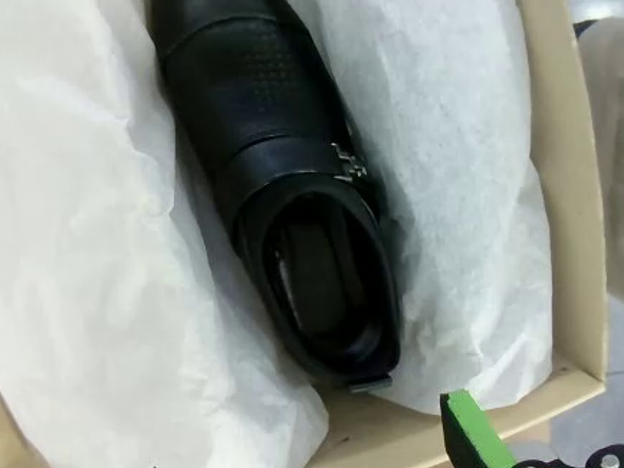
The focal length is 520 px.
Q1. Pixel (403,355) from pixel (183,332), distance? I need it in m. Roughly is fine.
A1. ~0.13 m.

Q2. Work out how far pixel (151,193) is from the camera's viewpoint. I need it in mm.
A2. ~206 mm.

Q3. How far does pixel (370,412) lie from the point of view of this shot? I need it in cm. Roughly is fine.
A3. ~31 cm.

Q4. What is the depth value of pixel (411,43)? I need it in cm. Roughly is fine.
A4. ~24 cm.

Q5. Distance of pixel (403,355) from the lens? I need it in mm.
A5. ~289 mm.

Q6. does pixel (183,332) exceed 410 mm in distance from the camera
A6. No.

